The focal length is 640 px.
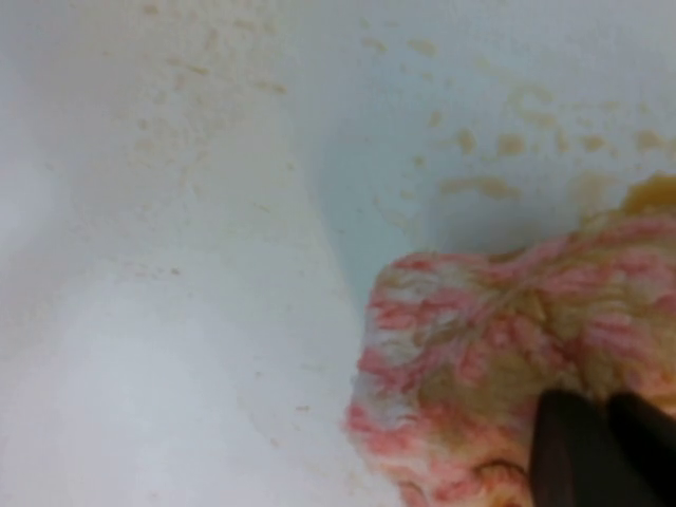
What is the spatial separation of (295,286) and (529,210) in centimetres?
7.1

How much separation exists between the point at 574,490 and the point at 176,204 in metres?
0.15

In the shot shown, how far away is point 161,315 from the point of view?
0.21m

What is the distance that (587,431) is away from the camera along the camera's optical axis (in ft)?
0.31

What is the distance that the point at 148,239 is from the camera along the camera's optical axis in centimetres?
20.6

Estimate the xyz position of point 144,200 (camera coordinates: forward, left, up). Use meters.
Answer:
(0.205, 0.059, 0.020)

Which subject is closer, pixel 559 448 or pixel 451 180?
pixel 559 448

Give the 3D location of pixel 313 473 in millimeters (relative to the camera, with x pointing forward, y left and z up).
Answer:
(193, 5, -64)

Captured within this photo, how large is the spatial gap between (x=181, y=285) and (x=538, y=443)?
0.414ft

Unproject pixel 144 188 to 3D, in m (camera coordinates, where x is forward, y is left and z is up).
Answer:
(0.205, 0.059, 0.023)

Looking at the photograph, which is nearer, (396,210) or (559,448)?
(559,448)

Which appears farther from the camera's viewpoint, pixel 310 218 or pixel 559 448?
pixel 310 218

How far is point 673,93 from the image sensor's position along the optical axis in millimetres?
163

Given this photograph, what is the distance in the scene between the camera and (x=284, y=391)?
195mm

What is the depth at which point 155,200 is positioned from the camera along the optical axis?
204 millimetres

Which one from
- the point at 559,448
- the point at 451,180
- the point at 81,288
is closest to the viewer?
the point at 559,448

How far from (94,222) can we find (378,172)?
9.7cm

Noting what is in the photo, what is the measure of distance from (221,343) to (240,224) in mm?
38

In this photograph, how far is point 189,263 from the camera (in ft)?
0.66

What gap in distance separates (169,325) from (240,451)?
46 mm

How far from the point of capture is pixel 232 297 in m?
0.20

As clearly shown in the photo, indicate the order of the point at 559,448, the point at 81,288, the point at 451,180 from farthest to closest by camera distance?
1. the point at 81,288
2. the point at 451,180
3. the point at 559,448

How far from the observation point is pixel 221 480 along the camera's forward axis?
20.2 cm
